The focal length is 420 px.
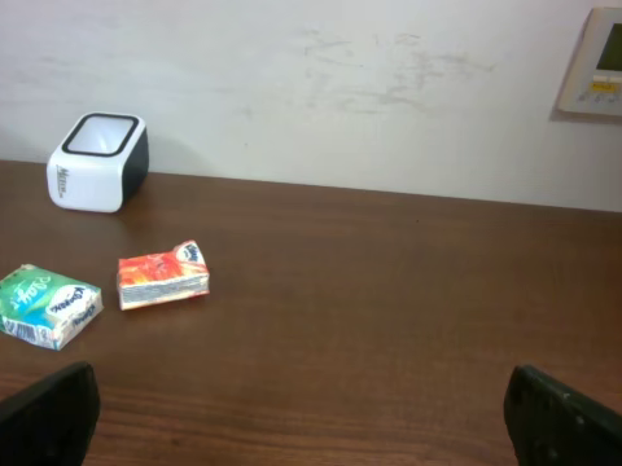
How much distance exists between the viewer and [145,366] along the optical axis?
12.06 inches

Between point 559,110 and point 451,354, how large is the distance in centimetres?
41.7

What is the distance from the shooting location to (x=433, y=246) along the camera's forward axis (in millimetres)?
505

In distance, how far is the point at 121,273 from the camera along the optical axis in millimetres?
354

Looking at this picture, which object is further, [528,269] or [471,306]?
[528,269]

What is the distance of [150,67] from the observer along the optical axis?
55.5 centimetres

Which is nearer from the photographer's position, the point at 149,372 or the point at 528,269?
the point at 149,372

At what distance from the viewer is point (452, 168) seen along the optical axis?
624mm

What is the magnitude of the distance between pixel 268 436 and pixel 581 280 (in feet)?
1.281

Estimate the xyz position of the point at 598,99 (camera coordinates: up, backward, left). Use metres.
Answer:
(0.178, -0.563, -0.381)

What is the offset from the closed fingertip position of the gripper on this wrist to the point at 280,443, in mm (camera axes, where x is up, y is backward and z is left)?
(-99, -170, 17)

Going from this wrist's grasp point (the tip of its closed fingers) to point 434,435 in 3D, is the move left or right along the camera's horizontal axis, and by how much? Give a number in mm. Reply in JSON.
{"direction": "right", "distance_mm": 85}

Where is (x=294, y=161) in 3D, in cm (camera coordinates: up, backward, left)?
(10.6, -62.1, 2.4)

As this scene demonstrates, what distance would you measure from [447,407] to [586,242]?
375mm

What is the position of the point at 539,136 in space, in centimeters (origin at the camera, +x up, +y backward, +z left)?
(13.6, -59.8, -32.2)

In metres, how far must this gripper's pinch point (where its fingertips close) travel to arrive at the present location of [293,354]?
0.245

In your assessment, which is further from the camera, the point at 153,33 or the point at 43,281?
the point at 153,33

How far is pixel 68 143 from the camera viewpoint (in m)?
0.500

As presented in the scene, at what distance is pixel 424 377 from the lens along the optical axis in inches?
12.76

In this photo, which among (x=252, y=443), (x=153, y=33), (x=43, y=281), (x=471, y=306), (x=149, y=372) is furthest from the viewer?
(x=153, y=33)

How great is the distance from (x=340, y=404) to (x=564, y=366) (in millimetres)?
196

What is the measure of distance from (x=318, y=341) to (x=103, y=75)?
46.8 centimetres

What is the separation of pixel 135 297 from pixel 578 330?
1.303 feet

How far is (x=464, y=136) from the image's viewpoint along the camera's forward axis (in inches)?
23.60

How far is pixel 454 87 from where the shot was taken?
0.566 m

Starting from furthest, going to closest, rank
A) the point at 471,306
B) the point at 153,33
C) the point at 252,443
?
1. the point at 153,33
2. the point at 471,306
3. the point at 252,443

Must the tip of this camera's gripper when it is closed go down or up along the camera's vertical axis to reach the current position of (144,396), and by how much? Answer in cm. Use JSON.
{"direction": "down", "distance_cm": 7.8}
